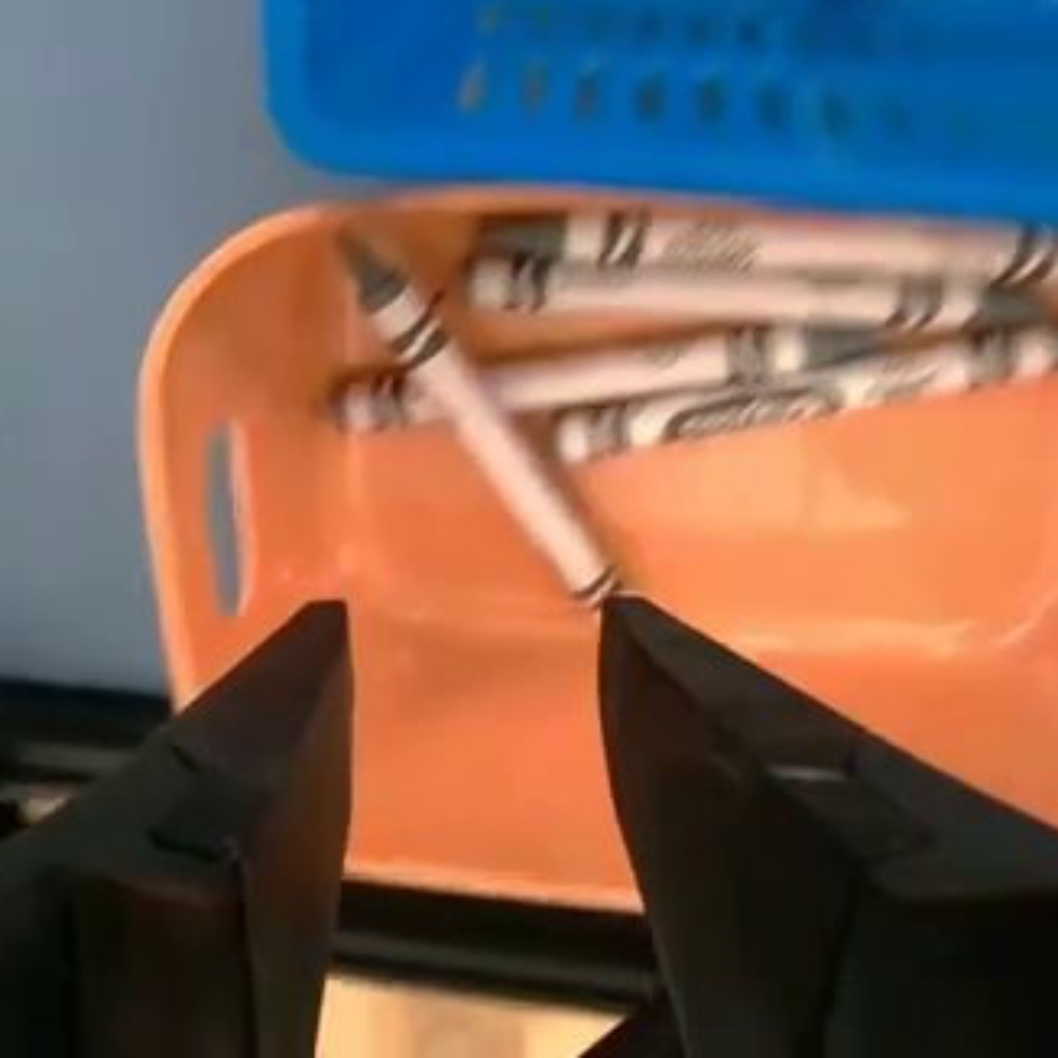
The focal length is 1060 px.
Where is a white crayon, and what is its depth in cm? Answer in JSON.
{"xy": [511, 283], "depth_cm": 17.1}
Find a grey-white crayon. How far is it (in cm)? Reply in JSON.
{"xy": [1001, 358], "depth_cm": 16.3}
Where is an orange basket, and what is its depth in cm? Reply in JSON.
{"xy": [1001, 556], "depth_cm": 18.4}
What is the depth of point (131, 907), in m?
0.04
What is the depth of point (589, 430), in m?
0.18
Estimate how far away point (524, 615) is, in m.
0.20
